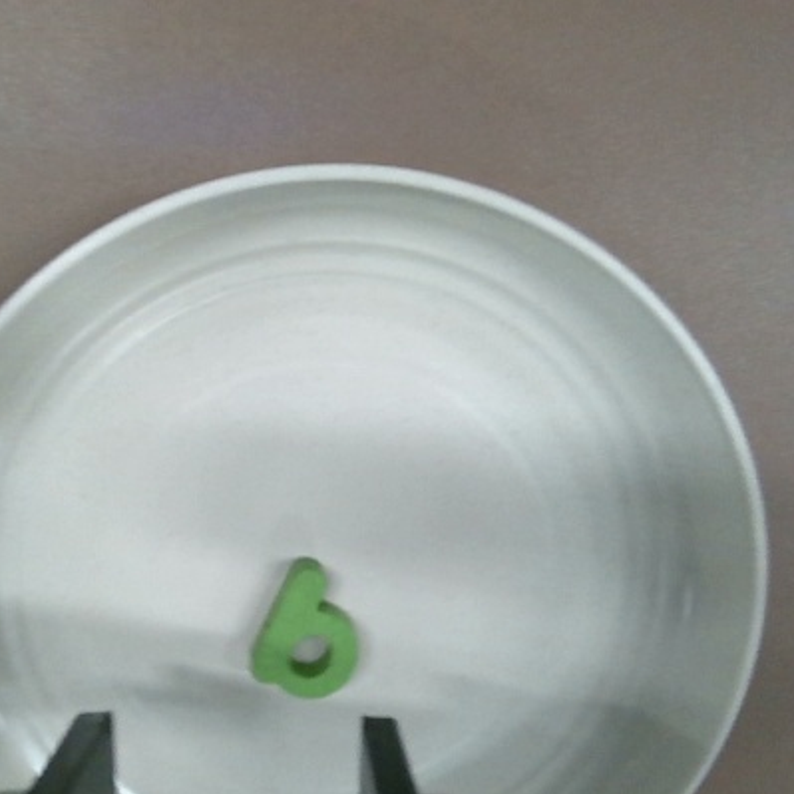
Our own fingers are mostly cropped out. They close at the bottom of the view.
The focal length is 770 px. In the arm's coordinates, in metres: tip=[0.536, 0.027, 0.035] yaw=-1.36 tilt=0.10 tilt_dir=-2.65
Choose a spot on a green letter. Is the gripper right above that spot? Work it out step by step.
Green letter: at (305, 631)
Where the gripper would land: (244, 679)
Error right in the image ~ 0.015 m
Error up in the image ~ 0.016 m
Image right, in the arm's axes = (cos(yaw), sin(yaw)) = (cos(-1.36), sin(-1.36)) = (0.209, -0.978)
Image up, in the arm's axes = (-sin(yaw), cos(yaw)) = (0.978, 0.209)
Move = error right * image right + error up * image up = 0.015 * (0.209, -0.978) + 0.016 * (0.978, 0.209) = (0.019, -0.011) m
Goal = tip + move = (0.536, 0.027) + (0.019, -0.011) = (0.555, 0.016) m
Length of the move = sqrt(0.019**2 + (-0.011)**2) = 0.022 m
Lined up (within 0.02 m)? 0.022 >= 0.02, so no
